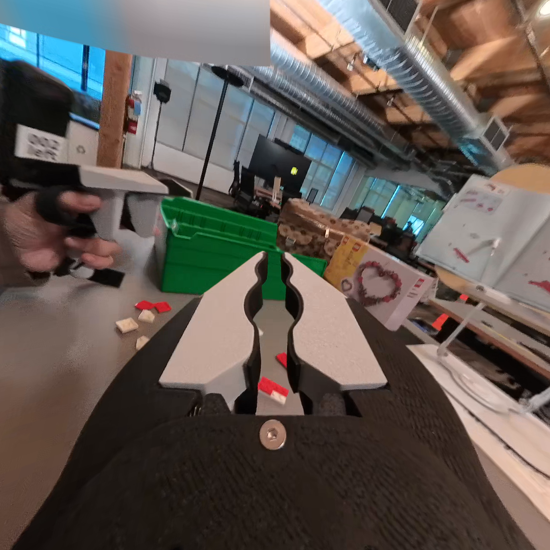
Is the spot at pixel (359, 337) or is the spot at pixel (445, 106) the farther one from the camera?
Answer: the spot at pixel (445, 106)
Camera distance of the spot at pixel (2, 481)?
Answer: 127 millimeters
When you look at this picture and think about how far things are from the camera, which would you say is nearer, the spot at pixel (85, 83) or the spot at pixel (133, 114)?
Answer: the spot at pixel (133, 114)
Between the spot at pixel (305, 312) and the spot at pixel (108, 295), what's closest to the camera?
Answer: the spot at pixel (305, 312)
